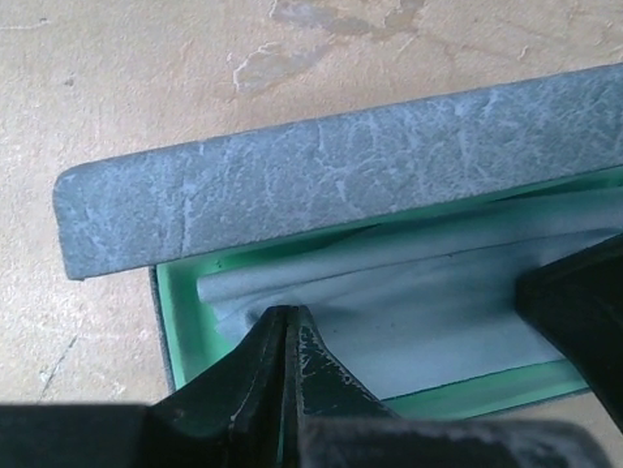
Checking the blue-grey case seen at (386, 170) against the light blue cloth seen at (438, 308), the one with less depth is the blue-grey case.
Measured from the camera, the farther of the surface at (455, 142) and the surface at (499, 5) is the surface at (499, 5).
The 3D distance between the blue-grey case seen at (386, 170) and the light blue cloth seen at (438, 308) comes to 8.7cm.
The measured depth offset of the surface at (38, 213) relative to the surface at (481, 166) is 7.6cm.
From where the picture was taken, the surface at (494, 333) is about 15.4cm away.
